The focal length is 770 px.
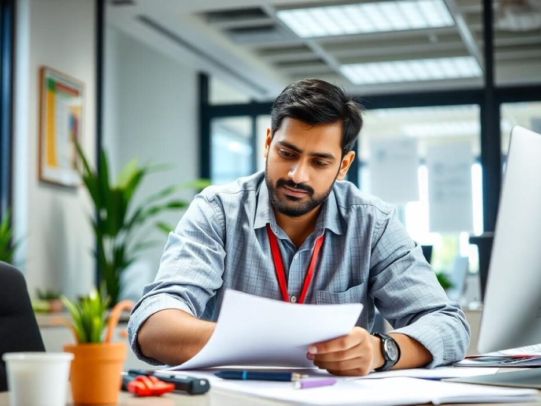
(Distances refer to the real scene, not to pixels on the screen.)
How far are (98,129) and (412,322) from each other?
378 cm

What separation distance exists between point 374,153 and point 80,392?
5.14 metres

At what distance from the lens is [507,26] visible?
5380 millimetres

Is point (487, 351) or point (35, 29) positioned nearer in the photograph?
point (487, 351)

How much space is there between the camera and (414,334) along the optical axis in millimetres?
1393

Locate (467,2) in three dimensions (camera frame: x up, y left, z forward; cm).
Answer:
(136, -133, 524)

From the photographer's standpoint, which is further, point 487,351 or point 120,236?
point 120,236

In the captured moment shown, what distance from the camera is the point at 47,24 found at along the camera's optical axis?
4.53 meters

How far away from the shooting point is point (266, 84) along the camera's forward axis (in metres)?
6.87

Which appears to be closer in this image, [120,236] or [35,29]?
[35,29]

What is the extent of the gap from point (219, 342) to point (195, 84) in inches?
224

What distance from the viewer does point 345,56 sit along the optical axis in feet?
20.8

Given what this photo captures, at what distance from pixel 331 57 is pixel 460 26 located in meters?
1.19

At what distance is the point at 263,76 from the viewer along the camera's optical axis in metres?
6.64

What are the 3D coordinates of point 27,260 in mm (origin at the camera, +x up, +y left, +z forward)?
(-321, 1349, 4290)

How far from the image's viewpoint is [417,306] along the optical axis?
1.60m

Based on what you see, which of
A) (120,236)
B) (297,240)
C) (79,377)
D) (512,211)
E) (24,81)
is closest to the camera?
(79,377)

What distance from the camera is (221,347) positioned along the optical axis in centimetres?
114

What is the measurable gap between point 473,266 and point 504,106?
4.61 feet

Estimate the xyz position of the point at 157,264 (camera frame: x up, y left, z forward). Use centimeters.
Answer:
(-53, 97, 664)

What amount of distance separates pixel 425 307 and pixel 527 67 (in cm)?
430

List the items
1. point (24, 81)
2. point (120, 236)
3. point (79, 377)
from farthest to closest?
point (120, 236)
point (24, 81)
point (79, 377)

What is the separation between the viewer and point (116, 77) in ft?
21.8
